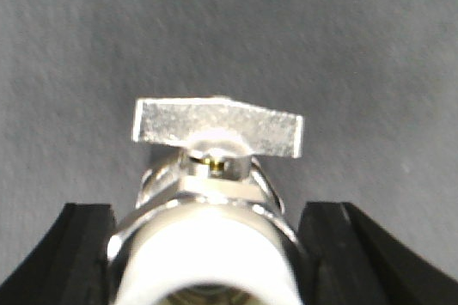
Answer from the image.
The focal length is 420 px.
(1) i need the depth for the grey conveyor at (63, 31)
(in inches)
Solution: I'd estimate 7 in.
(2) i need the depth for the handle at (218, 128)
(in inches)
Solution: I'd estimate 5 in.
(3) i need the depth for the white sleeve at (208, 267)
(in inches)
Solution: I'd estimate 3 in.
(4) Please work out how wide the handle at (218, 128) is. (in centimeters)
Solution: 2 cm, roughly.
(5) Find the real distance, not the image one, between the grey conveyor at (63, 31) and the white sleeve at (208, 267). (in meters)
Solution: That's roughly 0.13 m.
